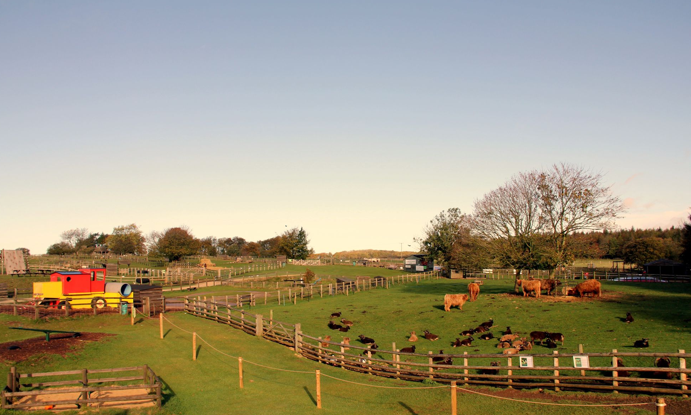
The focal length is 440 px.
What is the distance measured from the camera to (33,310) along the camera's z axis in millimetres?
27150

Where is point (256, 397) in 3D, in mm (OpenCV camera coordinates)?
(-3151, 6755, 15724)

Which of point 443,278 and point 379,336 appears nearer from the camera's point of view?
point 379,336

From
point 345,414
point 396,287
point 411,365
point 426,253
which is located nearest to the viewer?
point 345,414

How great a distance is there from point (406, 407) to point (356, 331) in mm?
14033

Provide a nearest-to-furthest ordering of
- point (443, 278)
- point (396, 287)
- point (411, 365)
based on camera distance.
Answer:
point (411, 365) → point (396, 287) → point (443, 278)

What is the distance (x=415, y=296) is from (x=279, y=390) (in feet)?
90.6

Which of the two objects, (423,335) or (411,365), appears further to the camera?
(423,335)

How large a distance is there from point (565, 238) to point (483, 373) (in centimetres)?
2740

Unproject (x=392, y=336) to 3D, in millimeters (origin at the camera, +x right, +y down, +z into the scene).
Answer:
(2694, 7394, 25413)

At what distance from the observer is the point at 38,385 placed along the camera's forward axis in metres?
15.0

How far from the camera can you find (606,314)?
2531cm

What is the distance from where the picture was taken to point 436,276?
6719cm

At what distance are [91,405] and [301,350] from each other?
10645mm

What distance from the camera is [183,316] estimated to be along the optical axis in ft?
103

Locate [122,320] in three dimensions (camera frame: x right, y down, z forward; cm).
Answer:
(-1387, 704, 2752)

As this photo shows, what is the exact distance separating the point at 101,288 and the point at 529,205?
36.0 metres

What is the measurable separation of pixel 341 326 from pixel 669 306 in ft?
64.8

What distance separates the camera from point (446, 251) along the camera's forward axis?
244 ft

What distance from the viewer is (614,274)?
5239cm

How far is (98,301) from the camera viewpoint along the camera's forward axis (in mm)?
29606

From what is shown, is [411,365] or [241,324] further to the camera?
[241,324]

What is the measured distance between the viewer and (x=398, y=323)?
94.4 feet
